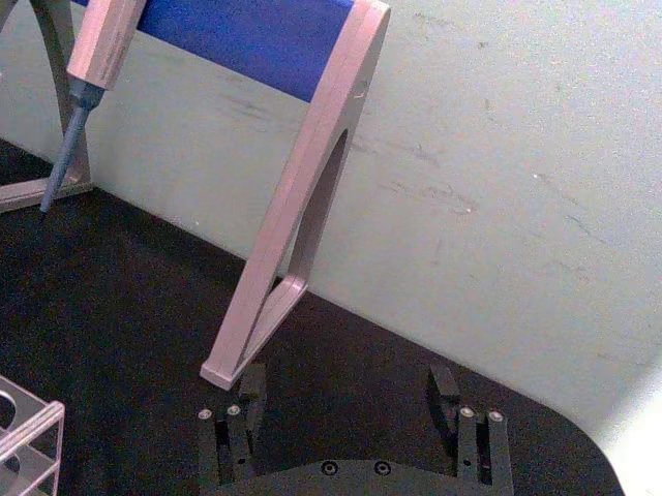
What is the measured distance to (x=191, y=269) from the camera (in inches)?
16.24

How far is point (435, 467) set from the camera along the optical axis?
30.5 centimetres

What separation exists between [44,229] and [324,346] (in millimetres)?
289

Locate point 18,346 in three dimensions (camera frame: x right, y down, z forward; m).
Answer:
(-0.210, 0.067, 0.273)

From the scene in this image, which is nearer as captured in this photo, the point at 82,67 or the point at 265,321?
the point at 82,67

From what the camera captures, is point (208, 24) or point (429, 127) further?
point (429, 127)

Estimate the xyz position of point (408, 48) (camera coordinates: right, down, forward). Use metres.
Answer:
(0.069, -0.174, 0.352)

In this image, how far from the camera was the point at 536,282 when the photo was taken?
0.39 m

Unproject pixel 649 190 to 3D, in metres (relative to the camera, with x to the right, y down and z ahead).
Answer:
(0.270, -0.049, 0.340)

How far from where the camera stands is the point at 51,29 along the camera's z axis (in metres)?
0.35

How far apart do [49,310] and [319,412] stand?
0.22m

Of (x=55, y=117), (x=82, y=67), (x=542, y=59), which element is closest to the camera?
(x=82, y=67)

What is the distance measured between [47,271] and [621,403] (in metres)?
0.55

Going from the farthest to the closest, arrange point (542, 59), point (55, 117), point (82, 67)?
1. point (55, 117)
2. point (542, 59)
3. point (82, 67)

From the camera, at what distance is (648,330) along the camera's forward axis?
37.8 centimetres

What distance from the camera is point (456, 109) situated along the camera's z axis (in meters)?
0.36

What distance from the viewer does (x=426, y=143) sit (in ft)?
1.23

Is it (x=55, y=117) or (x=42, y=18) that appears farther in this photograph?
(x=55, y=117)

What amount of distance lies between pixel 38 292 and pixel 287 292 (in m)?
0.21

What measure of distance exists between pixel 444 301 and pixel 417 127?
0.582 feet

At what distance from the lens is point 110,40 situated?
262mm

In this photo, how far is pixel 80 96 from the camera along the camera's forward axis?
270 millimetres

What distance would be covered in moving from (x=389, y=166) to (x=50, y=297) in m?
0.31
